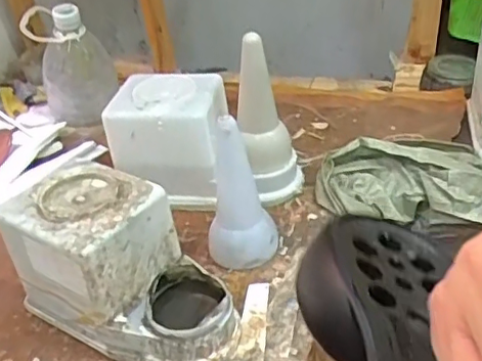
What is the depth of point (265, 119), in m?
0.604
